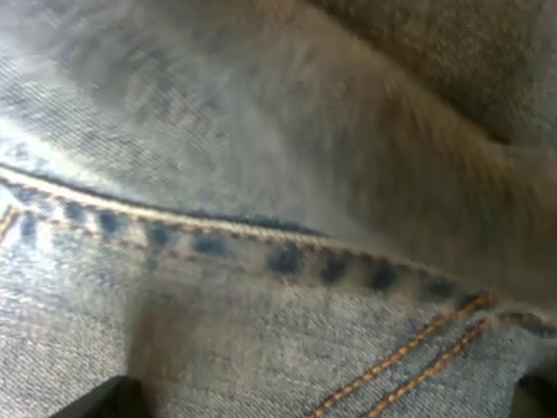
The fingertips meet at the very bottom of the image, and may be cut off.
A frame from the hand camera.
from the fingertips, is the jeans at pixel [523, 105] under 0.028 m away No
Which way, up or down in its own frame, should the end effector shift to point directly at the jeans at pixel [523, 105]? Up
